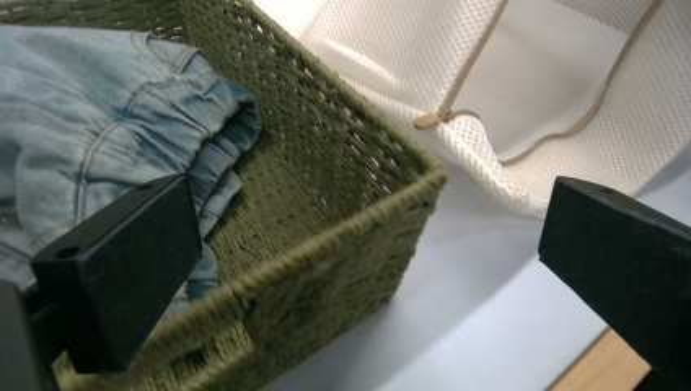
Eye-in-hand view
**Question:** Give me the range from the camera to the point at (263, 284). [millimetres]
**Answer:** Approximately 109 mm.

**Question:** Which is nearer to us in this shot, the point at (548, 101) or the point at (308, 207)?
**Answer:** The point at (308, 207) is the nearer one.

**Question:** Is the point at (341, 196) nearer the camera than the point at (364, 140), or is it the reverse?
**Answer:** I'd say the point at (364, 140).

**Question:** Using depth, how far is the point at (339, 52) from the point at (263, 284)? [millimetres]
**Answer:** Looks like 237 mm.

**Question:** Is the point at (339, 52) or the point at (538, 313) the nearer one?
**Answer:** Looks like the point at (538, 313).

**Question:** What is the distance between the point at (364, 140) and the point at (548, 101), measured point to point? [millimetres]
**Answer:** ~277 mm

